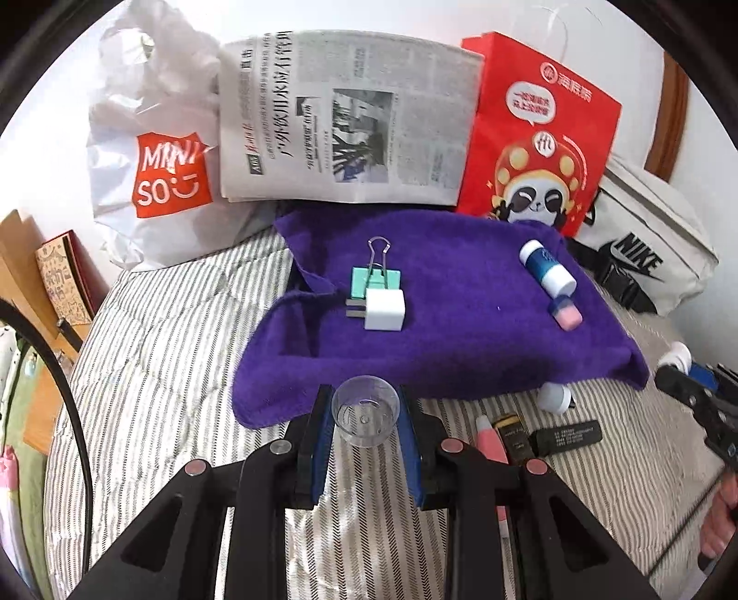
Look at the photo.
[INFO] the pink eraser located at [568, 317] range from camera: 9 in
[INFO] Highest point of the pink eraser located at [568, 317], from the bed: 1 in
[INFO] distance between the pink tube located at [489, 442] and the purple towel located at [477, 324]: 4 in
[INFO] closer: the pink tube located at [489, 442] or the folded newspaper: The pink tube
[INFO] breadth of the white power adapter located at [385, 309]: 1 in
